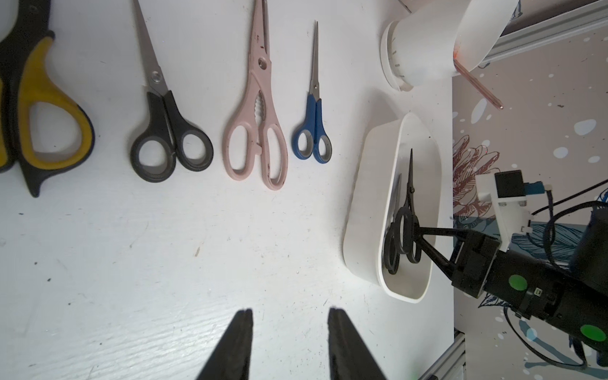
How far into the scene is the spot at (404, 327), counting from the camera?

18.8 in

For this image, determine the depth of the spot at (345, 177).

14.1 in

how far the spot at (243, 260) from the spot at (364, 172)

8.2 in

How much extra depth does the spot at (562, 147) have over the spot at (364, 172)?

8.9 in

